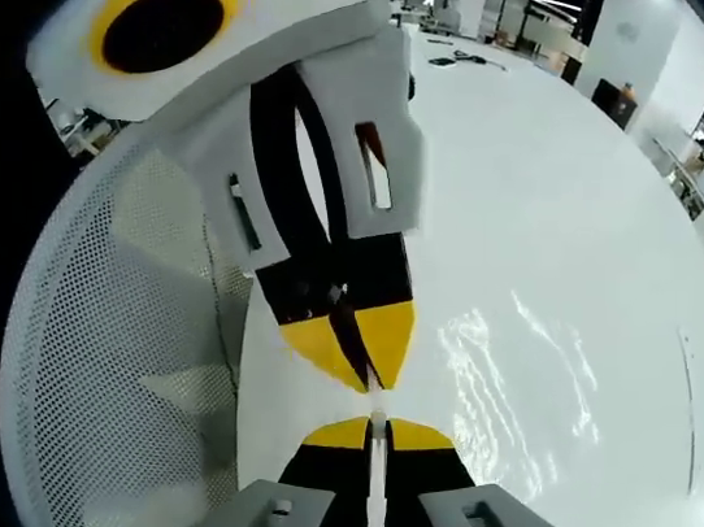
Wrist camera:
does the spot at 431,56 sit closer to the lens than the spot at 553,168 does no
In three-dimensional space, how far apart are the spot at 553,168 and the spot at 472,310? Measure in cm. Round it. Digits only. 33
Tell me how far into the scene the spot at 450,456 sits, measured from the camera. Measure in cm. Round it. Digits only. 7
